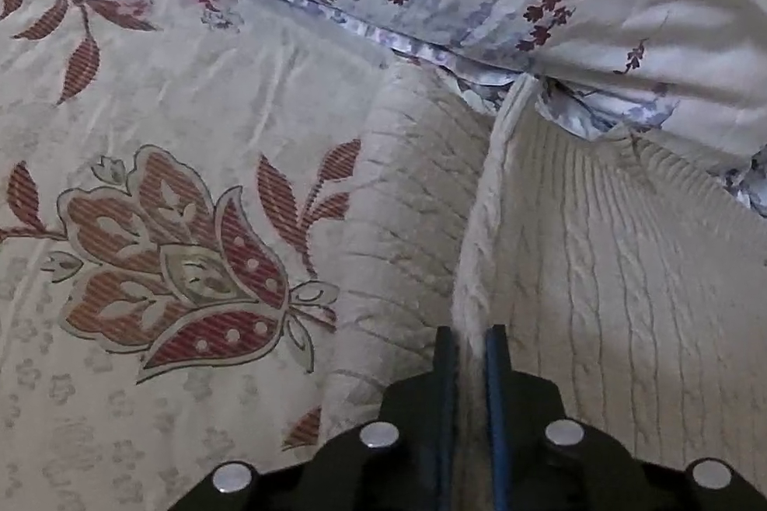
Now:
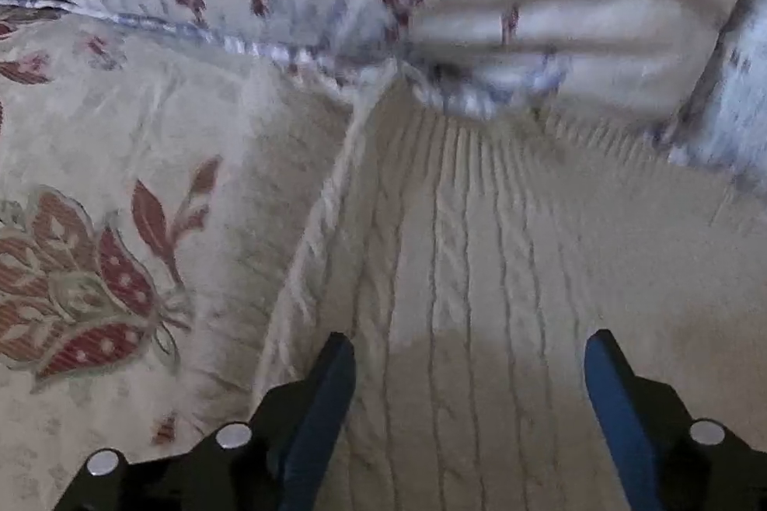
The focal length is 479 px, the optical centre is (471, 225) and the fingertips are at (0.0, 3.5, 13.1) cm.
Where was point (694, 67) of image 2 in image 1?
out of view
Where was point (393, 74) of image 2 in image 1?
[529, 88]
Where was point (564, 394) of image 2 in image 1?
[669, 416]
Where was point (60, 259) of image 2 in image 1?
[174, 232]
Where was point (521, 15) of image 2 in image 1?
[646, 52]
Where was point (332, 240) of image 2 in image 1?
[497, 244]
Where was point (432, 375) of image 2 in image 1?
[575, 386]
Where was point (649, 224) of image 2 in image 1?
[720, 264]
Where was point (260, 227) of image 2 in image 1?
[412, 229]
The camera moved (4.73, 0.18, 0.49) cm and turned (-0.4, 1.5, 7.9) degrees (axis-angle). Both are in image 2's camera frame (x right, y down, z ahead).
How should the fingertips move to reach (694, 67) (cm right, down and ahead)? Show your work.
In image 1: out of view, so can't triangulate
Depth ≈ 29.0 cm
Right of the camera ≈ 15.3 cm
Down from the camera ≈ -10.8 cm
Offset = (right, down, depth) − fingertips = (15.3, -10.8, 29.0) − (0.0, 3.5, 13.1) = (15.3, -14.3, 15.9) cm
If I closed now, would that point be between the fingertips? no
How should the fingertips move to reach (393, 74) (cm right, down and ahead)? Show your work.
In image 1: (529, 88)
Lens distortion: small
Without the rotation = (529, 88) rotated by (0.4, -1.5, -7.9) degrees = (497, 79)
Shift in x = 497 − 393 = 104 px
Pixels from centre = 497 − 471 = 26 px
Depth = (focal length × move right − pixels from centre × move ahead) / shift = (479 × 4.73 − 26 × 0.49) / 104 = (2265.67 − 12.74) / 104 = 2252.93 / 104 = 21.7 cm
Right of the camera ≈ -3.7 cm
Down from the camera ≈ -7.2 cm
Offset = (right, down, depth) − fingertips = (-3.7, -7.2, 21.7) − (0.0, 3.5, 13.1) = (-3.7, -10.7, 8.6) cm
If I closed now, would that point be between the fingertips? no
